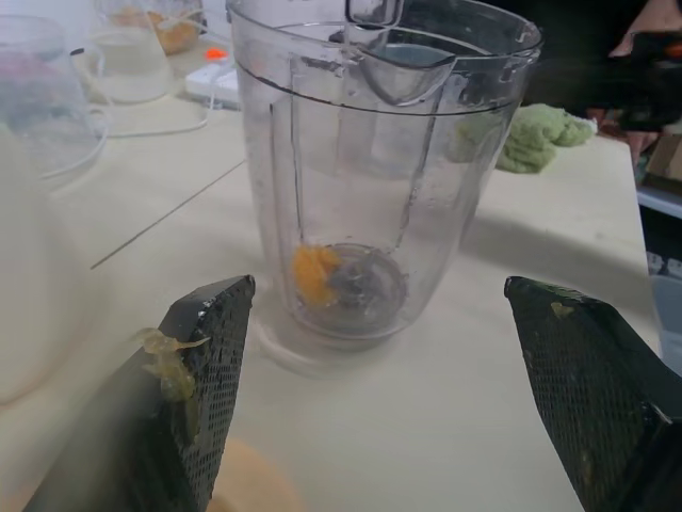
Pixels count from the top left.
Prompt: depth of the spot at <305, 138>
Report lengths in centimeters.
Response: The camera is 15.2 centimeters from the spot at <305, 138>.

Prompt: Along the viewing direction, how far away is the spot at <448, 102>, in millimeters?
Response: It's 136 millimeters away.

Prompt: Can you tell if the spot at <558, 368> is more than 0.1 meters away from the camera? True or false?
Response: false

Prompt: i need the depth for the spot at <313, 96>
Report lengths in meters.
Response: The depth is 0.138 meters.

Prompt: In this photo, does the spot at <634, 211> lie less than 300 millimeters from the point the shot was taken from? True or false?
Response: false

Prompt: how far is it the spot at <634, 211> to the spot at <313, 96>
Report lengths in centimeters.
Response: It comes to 42.5 centimeters.

